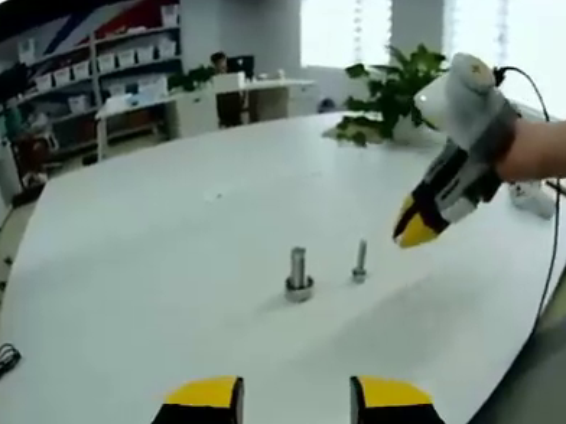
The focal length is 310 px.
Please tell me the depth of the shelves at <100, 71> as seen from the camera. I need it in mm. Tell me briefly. 4111 millimeters.
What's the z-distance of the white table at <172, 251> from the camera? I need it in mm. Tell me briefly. Looks like 471 millimeters.
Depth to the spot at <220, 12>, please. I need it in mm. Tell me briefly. It's roughly 4665 millimeters from the lens.
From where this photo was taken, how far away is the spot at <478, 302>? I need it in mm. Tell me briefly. Approximately 343 millimeters.
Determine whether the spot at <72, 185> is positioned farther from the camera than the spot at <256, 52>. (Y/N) N
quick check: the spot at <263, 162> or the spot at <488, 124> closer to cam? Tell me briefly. The spot at <488, 124>, I think.
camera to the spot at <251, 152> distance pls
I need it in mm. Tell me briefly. Approximately 915 millimeters.
